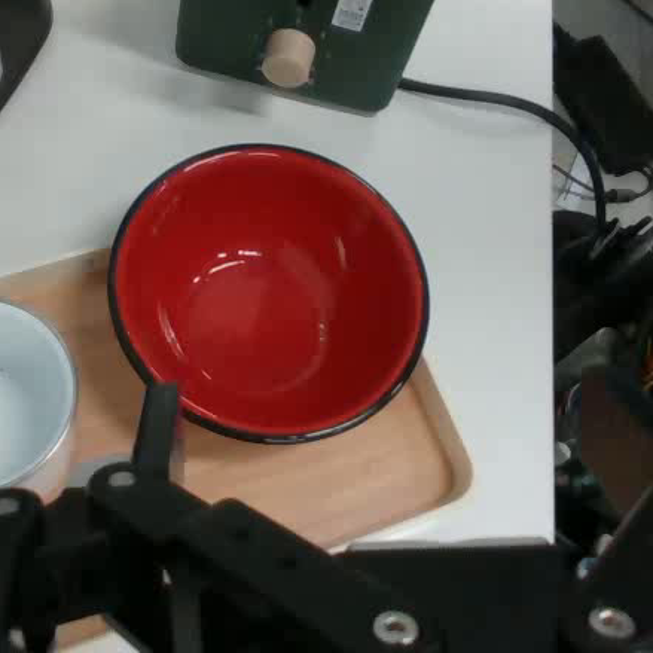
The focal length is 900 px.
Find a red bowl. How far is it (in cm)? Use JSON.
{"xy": [269, 295], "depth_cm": 49.1}
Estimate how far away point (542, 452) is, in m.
0.485
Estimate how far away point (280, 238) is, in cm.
49.4
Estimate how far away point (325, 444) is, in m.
0.477
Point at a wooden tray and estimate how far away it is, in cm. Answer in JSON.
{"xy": [397, 466], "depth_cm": 47.7}
